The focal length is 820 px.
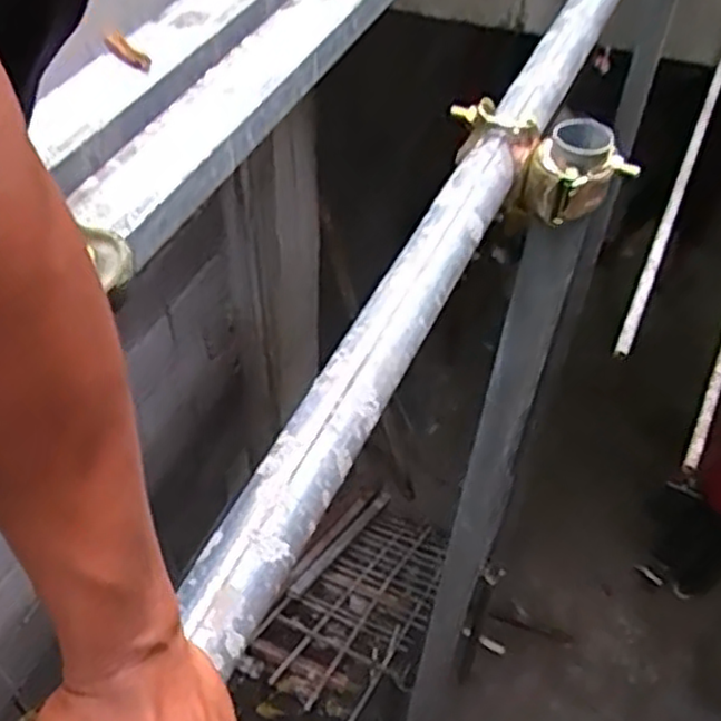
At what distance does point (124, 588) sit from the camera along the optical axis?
0.312 meters

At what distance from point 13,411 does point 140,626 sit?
114 millimetres

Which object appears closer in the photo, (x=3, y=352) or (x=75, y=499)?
(x=3, y=352)

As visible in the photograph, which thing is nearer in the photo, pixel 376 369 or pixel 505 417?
pixel 376 369

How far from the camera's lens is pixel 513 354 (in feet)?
2.867

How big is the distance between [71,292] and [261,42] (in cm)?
77.0

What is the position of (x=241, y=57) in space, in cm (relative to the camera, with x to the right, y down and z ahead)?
(-13.1, -32.5, 91.2)

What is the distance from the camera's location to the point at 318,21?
3.283 ft

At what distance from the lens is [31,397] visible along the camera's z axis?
258 millimetres

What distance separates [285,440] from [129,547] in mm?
179

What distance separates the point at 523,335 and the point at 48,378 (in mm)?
647

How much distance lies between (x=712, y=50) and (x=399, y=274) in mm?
2034

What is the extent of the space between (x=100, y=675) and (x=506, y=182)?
0.530m

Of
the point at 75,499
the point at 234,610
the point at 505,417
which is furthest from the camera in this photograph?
the point at 505,417

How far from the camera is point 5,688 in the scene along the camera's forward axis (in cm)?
245.9

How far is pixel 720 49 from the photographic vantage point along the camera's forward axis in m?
2.333

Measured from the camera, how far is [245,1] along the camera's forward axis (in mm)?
1009

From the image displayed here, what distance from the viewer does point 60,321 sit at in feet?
0.835

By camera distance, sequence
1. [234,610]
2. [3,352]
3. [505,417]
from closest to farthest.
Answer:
1. [3,352]
2. [234,610]
3. [505,417]

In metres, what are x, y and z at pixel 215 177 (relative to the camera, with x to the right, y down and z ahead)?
(-0.140, -0.173, 0.794)

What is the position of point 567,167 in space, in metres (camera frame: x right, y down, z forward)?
(0.165, -0.152, 0.692)

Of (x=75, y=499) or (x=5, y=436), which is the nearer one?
(x=5, y=436)

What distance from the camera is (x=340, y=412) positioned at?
49.9 centimetres
